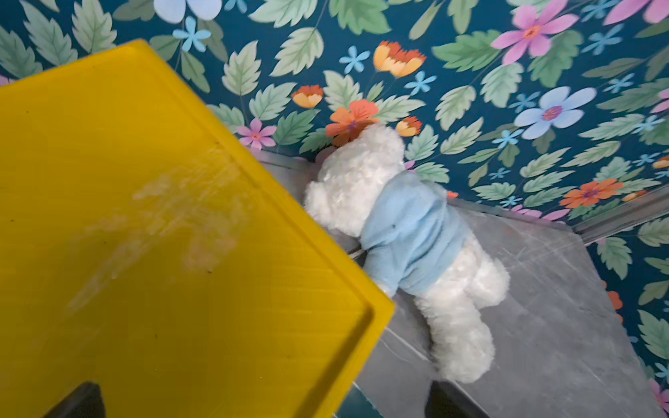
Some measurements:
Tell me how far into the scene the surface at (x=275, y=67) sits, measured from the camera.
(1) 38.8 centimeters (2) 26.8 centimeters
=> (1)
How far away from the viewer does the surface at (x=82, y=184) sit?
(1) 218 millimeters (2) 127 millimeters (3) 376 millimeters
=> (2)
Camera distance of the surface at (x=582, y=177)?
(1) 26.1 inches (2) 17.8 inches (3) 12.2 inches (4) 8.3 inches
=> (1)
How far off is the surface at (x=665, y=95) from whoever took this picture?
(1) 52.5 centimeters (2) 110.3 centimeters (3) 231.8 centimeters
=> (1)
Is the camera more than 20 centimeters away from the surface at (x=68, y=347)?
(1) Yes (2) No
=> (2)
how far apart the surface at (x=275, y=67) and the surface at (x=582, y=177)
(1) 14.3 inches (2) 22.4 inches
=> (2)
